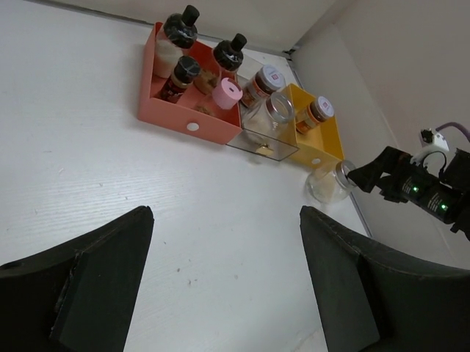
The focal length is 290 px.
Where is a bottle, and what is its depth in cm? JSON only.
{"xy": [177, 36], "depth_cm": 49.0}
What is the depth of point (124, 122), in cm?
48.3
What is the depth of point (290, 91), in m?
0.728
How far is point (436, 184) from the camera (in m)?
0.489
